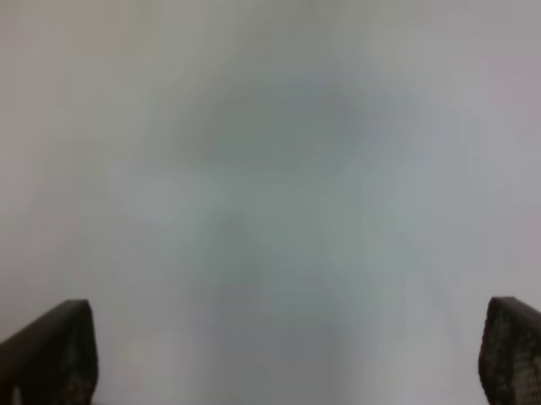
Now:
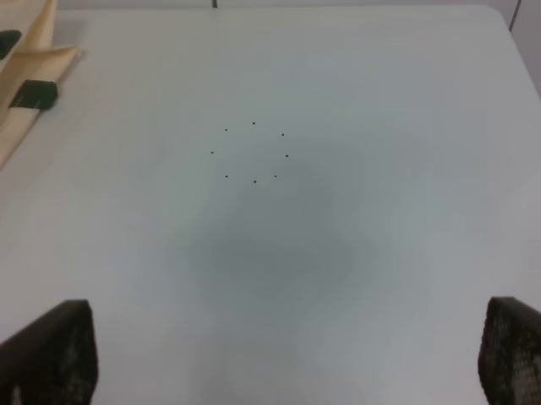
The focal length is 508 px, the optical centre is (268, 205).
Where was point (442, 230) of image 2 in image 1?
[477, 115]
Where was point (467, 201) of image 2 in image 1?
[510, 81]
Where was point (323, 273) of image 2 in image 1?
[340, 161]
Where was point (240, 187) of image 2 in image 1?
[251, 56]
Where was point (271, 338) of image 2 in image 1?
[281, 230]
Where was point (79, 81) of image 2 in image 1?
out of view
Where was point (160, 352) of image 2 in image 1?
[165, 239]
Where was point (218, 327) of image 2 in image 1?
[226, 216]
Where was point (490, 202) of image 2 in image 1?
[535, 84]
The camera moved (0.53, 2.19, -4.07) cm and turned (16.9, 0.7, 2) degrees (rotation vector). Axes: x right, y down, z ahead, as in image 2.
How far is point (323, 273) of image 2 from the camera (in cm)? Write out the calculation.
Same point in image 1: (340, 161)
Lens distortion: small
Corrected for the turn = (340, 161) rotated by (-16.9, -0.7, -2) degrees = (336, 310)
Shift in y = 310 - 273 = 37 px
Pixels from centre = 310 - 205 = 105 px
Depth = (focal length * move down - pixels from centre * move ahead) / shift = (508 * 2.19 - 105 * (-4.07)) / 37 = (1112.52 - (-427.35)) / 37 = 1539.87 / 37 = 41.6 cm
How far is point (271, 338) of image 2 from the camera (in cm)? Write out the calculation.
Same point in image 1: (281, 230)
Lens distortion: small
Corrected for the turn = (281, 230) rotated by (-16.9, -0.7, -2) degrees = (279, 387)
Shift in y = 387 - 338 = 49 px
Pixels from centre = 387 - 205 = 182 px
Depth = (focal length * move down - pixels from centre * move ahead) / shift = (508 * 2.19 - 182 * (-4.07)) / 49 = (1112.52 - (-740.74)) / 49 = 1853.26 / 49 = 37.8 cm
